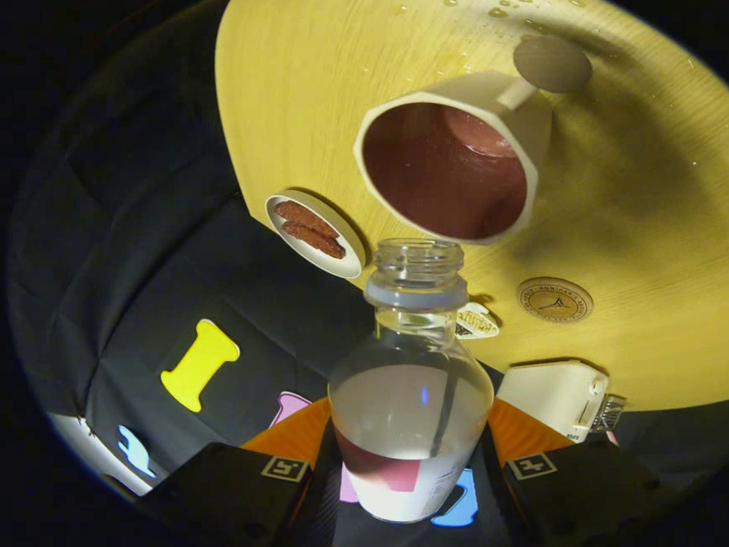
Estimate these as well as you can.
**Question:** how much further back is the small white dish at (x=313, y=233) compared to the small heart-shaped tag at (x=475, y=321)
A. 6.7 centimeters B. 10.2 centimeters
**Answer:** A.

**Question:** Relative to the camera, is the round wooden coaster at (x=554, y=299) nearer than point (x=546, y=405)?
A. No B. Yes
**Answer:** B.

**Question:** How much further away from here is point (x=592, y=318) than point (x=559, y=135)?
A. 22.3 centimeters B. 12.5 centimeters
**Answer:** B.

